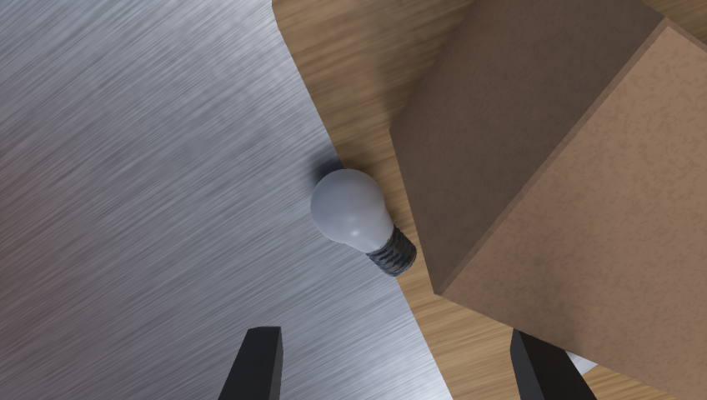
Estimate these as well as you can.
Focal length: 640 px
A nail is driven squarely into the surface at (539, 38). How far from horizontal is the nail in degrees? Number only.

0

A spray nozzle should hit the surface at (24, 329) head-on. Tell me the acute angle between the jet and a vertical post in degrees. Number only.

0

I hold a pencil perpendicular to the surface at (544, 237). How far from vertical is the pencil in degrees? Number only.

0

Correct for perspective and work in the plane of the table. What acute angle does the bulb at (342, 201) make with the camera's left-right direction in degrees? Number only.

52

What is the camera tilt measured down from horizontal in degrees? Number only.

57

